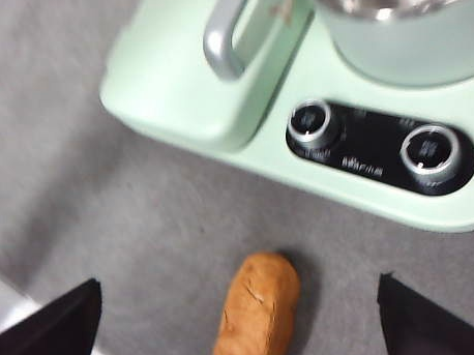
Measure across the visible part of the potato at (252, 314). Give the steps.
True size ≈ 5.4 cm
Opposite edges: (223, 307), (293, 324)
Size in pixels = √((293 - 223)² + (324 - 307)²) = 72 px
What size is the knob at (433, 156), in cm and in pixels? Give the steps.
True size ≈ 3.6 cm
Opposite edges: (419, 128), (445, 180)
Size in pixels = √((445 - 419)² + (180 - 128)²) = 58 px
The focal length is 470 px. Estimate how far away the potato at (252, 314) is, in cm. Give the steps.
Distance = focal length × true size / size in pixels = 470 × 5.4 / 72 = 35.2 cm
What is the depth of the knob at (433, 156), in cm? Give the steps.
Distance = focal length × true size / size in pixels = 470 × 3.6 / 58 = 29.2 cm
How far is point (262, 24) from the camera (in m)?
0.362
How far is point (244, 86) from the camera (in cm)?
35.7
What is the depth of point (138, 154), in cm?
51.1
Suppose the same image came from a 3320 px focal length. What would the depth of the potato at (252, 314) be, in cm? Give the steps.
Distance = focal length × true size / size in pixels = 3320 × 5.4 / 72 = 249.0 cm
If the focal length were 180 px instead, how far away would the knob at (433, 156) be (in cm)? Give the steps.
Distance = focal length × true size / size in pixels = 180 × 3.6 / 58 = 11.2 cm
